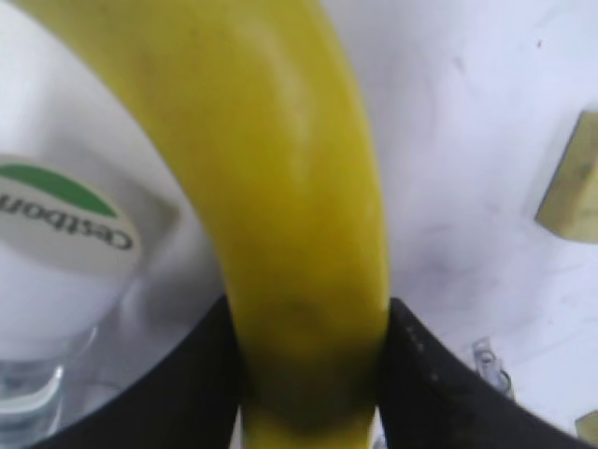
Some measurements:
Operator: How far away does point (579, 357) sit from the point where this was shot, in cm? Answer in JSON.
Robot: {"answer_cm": 15.6}
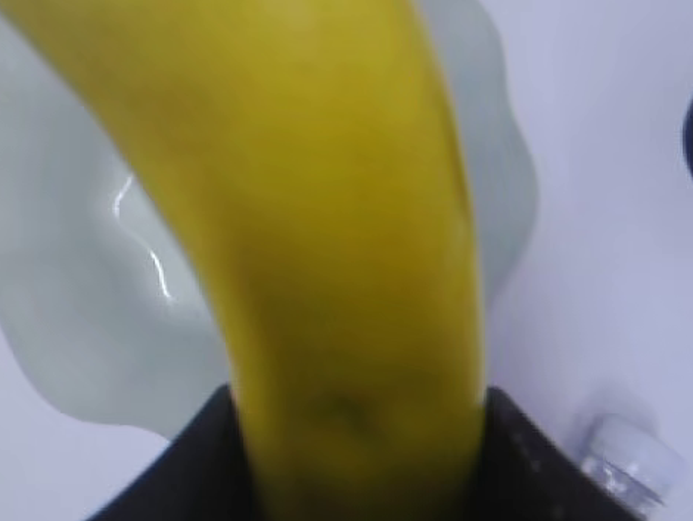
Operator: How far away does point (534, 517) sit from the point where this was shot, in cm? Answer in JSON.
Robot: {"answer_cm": 8.3}
